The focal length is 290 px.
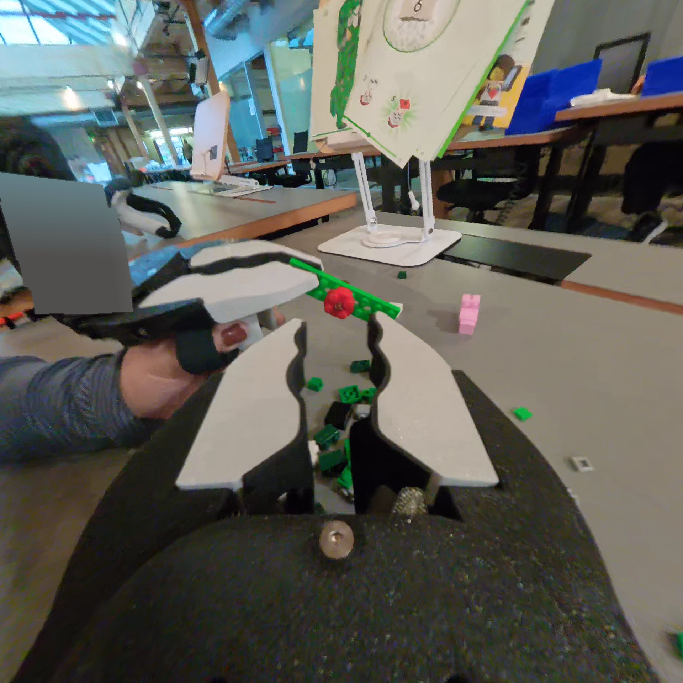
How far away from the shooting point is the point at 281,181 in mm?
4165

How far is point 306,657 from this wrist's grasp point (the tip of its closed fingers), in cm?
11.8

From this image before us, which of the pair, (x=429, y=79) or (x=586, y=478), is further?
(x=429, y=79)

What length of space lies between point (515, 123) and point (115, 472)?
193.9cm

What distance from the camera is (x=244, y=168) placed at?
3.82m

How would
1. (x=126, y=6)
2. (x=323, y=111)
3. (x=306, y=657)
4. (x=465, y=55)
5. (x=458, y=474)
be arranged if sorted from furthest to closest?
(x=126, y=6) → (x=323, y=111) → (x=465, y=55) → (x=458, y=474) → (x=306, y=657)

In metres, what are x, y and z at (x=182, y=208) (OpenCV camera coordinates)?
(-0.516, -0.433, 0.932)

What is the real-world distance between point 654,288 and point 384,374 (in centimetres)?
37.8

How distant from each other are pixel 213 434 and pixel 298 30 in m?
7.03

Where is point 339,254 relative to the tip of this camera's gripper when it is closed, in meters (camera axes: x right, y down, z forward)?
(-0.002, -0.143, 0.360)

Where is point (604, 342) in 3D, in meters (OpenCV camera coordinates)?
(0.226, 0.000, 0.246)

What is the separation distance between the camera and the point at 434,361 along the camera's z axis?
98mm

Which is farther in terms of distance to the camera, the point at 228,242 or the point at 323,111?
the point at 323,111

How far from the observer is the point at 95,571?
0.161ft

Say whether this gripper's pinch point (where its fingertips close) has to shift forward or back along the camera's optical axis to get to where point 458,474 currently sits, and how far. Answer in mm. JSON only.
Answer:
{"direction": "back", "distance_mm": 80}

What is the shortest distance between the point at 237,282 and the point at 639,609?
0.737ft

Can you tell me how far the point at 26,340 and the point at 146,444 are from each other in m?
0.52

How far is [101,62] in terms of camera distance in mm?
4815

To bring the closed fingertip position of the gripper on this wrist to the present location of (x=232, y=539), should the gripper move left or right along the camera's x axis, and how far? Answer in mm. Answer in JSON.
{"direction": "left", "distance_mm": 18}

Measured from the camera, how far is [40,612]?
0.15 m

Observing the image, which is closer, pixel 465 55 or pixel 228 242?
pixel 228 242

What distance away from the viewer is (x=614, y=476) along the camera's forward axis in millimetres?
160

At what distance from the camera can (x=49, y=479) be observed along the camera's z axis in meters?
0.21

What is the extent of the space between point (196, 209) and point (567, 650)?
1.05 meters

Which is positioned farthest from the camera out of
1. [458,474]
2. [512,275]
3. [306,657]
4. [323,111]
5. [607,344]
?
[323,111]

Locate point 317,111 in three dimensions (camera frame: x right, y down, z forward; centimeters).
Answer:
(-4.2, -40.3, 50.3)

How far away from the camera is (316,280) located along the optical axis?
0.473 ft
